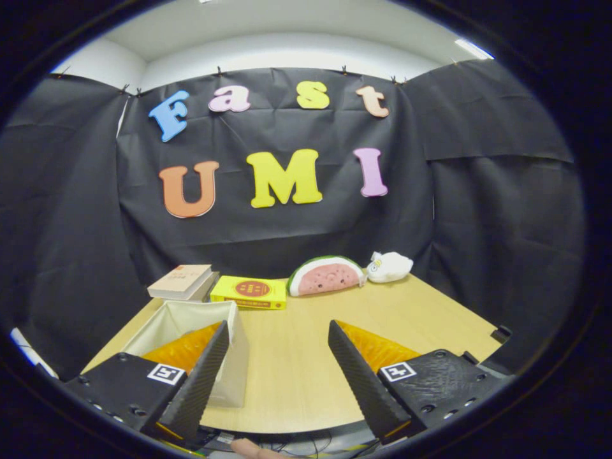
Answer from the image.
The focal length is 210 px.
1. Give the depth of the yellow book at [249, 292] relative to the camera. [millimeters] Tell me briefly.
653 millimeters or so.
2. Which lies at a shorter distance from the camera: the white fabric storage box at [189, 319] or the watermelon-slice plush at [326, 276]? Tell me briefly.
The white fabric storage box is closer.
3. What's the depth of the spot at [417, 298] in this frame? [millimeters] Tell me briefly.
That's 635 millimeters.
4. What's the depth of the wooden table at [291, 370] in this frame? [millimeters] Tell me briefly.
Around 342 millimeters.
5. Depth to the small white plush at [389, 266], please. [millimeters] Tell me briefly.
Looks like 763 millimeters.
6. Between the watermelon-slice plush at [326, 276] and the wooden table at [291, 370], how far is it? [millimeters] Tell me briefly.
Looks like 429 millimeters.
7. What is the distance between the camera and the spot at [257, 124]? [millimeters] Tell me briefly.
It's 898 millimeters away.
